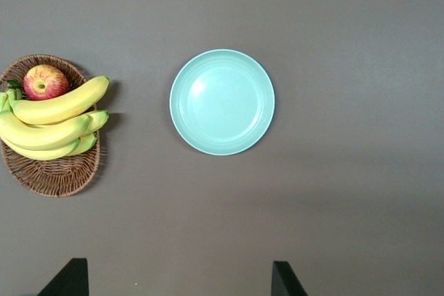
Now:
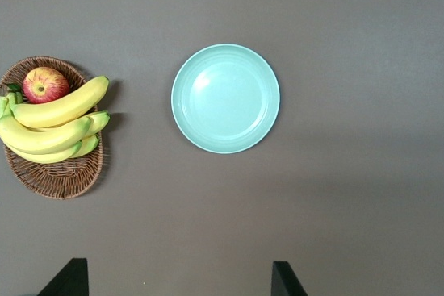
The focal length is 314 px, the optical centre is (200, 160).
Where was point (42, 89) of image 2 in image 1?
[42, 86]
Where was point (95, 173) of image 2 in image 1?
[91, 171]
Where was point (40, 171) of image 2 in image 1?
[36, 168]
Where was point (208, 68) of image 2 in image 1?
[206, 72]
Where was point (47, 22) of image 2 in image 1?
[49, 22]
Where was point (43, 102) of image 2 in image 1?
[43, 99]
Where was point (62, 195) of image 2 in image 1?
[57, 193]
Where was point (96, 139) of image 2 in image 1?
[94, 138]
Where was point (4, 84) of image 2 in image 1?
[4, 80]
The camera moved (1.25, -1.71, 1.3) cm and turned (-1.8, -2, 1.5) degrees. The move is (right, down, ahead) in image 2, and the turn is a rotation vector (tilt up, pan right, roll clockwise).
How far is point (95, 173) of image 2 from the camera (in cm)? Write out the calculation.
Match in image 1: (91, 171)
Lens distortion: small
With the camera's turn undone = (91, 171) rotated by (1.8, 2, -1.5) degrees = (103, 164)
Parallax in y = 164 - 173 = -9 px, too small to triangulate
Estimated depth ≈ 62.0 cm
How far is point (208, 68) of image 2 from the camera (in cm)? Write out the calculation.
Match in image 1: (206, 72)
Lens distortion: small
With the camera's turn undone = (206, 72) rotated by (1.8, 2, -1.5) degrees = (215, 61)
Parallax in x = 215 - 208 = 7 px, too small to triangulate
Estimated depth ≈ 58.1 cm
